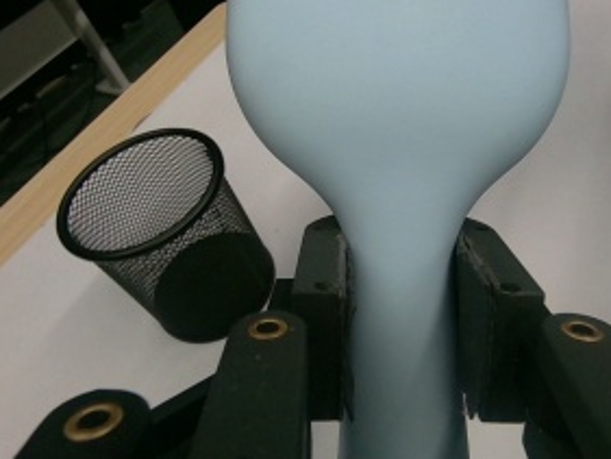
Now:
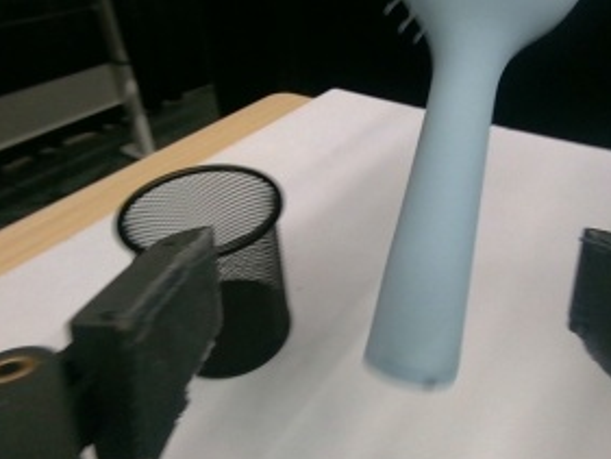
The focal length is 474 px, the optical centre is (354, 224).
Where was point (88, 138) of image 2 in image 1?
[58, 84]
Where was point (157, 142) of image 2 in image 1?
[129, 73]
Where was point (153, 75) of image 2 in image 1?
out of view
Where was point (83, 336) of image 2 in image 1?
on the gripper
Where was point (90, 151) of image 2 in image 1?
[65, 98]
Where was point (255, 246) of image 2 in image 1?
[203, 220]
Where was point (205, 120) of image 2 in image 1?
[170, 39]
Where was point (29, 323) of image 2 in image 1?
[28, 320]
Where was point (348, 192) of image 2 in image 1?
hidden
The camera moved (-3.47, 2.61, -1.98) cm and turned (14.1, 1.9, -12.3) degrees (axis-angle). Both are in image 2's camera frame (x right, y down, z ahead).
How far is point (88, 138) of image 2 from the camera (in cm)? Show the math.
Same point in image 1: (58, 84)
Lens distortion: small
With the camera's turn undone = (58, 84) rotated by (-14.1, -1.9, 12.3) degrees = (77, 144)
Shift in x = 77 − 88 = -11 px
Pixels from centre = 77 − 354 = -277 px
Depth = (focal length × move right − pixels from centre × move ahead) / shift = (474 × (-3.47) − (-277) × (-1.98)) / (-11) = (-1644.78 − 548.46) / (-11) = -2193.24 / (-11) = 199.4 cm
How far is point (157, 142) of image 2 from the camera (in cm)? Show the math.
Same point in image 1: (129, 73)
Lens distortion: small
With the camera's turn undone = (129, 73) rotated by (-14.1, -1.9, 12.3) degrees = (147, 149)
Shift in x = 147 − 157 = -10 px
Pixels from centre = 147 − 354 = -207 px
Depth = (focal length × move right − pixels from centre × move ahead) / shift = (474 × (-3.47) − (-207) × (-1.98)) / (-10) = (-1644.78 − 409.86) / (-10) = -2054.64 / (-10) = 205.5 cm
